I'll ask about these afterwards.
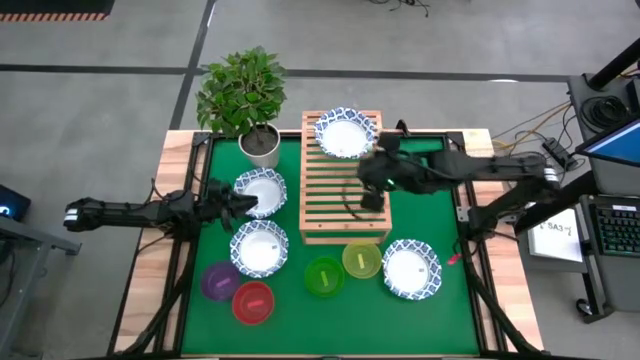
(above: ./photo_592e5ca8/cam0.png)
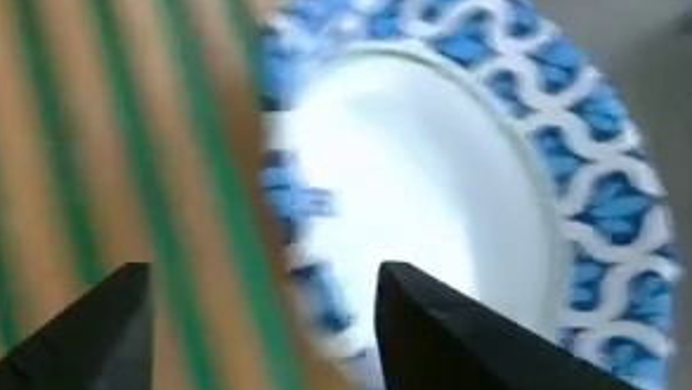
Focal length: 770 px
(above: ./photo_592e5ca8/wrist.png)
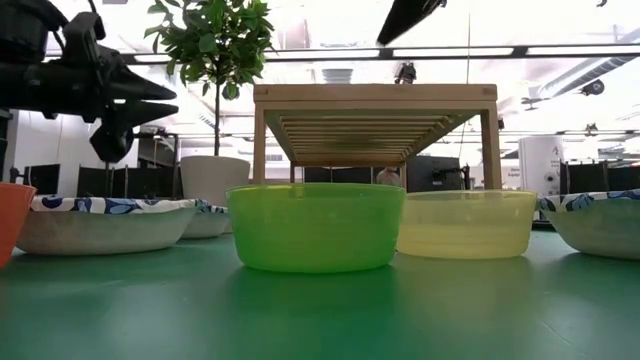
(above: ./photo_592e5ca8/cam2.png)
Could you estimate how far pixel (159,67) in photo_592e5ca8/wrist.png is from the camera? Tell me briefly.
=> Around 26.0 cm.
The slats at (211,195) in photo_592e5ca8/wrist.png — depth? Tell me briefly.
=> 25.6 cm.
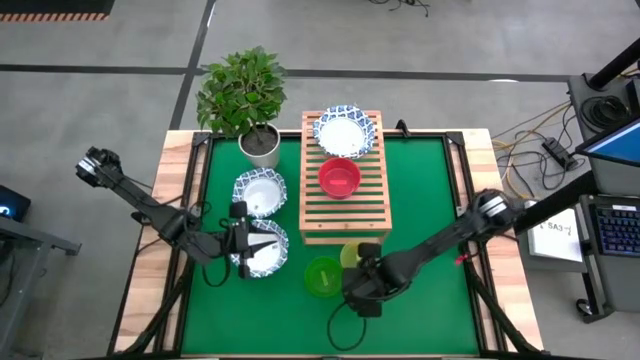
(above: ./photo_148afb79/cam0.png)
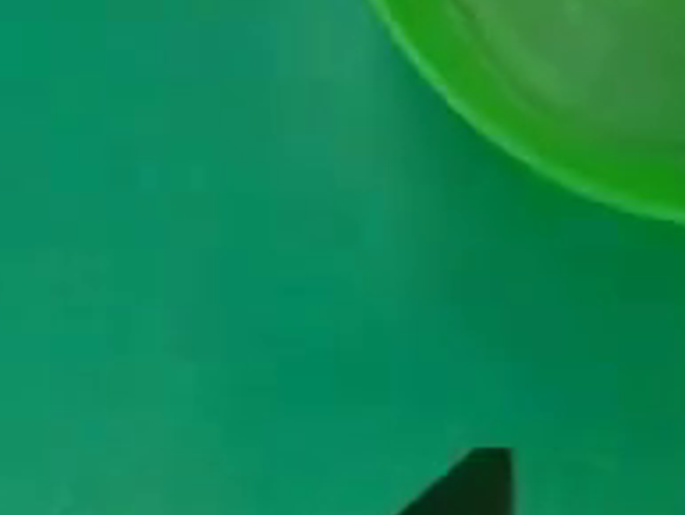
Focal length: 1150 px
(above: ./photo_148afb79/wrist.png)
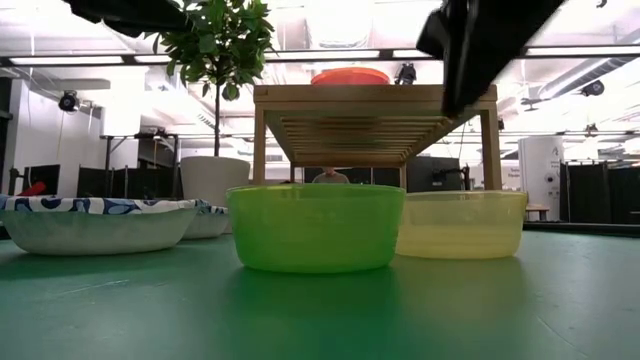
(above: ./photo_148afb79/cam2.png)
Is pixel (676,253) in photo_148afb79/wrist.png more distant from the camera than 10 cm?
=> yes
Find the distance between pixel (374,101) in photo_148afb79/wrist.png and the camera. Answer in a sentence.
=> That's 20.9 cm.
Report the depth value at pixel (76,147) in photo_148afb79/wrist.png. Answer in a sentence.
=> I'd say 21.4 cm.
